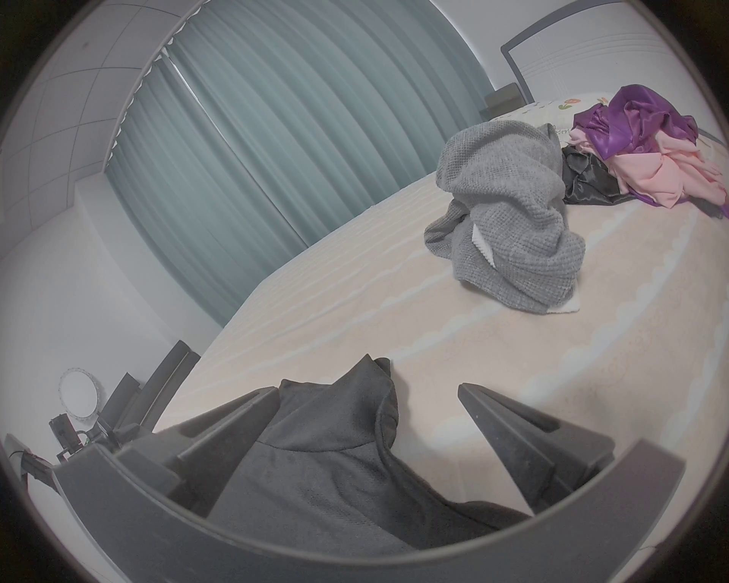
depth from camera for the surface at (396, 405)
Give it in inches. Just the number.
4.9
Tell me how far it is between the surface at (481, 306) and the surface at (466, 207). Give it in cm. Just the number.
12.2
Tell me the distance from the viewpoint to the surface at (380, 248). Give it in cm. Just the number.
38.8
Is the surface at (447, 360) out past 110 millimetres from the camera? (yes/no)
yes
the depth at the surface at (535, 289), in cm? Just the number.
10.3
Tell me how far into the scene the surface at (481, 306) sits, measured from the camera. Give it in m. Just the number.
0.150
